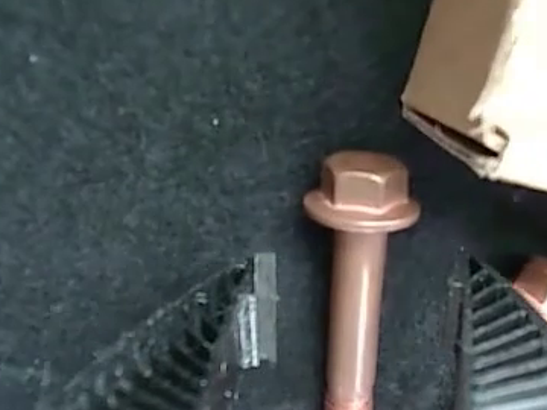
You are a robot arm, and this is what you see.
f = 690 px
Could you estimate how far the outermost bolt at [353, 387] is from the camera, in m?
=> Its depth is about 0.127 m.
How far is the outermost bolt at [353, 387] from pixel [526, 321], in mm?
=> roughly 40 mm
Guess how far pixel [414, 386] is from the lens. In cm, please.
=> About 13.7 cm.
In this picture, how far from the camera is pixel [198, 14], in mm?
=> That's 114 mm.
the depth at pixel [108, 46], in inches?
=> Around 4.5 in.
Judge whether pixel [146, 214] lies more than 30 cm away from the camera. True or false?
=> false
